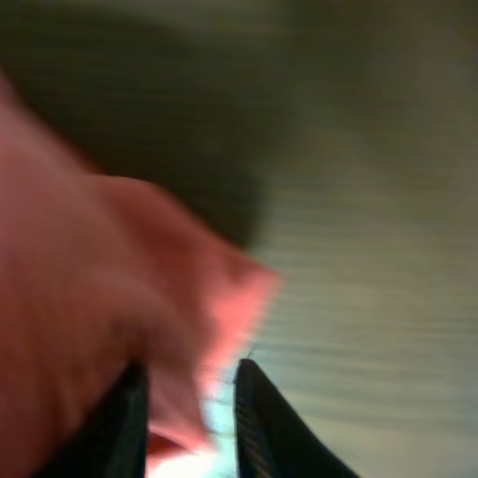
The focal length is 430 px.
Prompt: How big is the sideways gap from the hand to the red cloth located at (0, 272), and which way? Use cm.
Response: 6.1 centimeters to the left

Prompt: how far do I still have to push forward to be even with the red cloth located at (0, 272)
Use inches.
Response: approx. 2.0 inches

